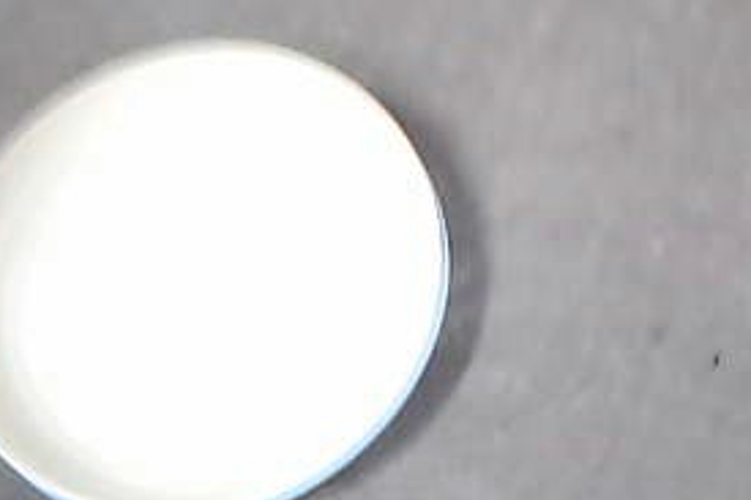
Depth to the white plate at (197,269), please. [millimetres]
510 mm

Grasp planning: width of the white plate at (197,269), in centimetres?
20.2 cm

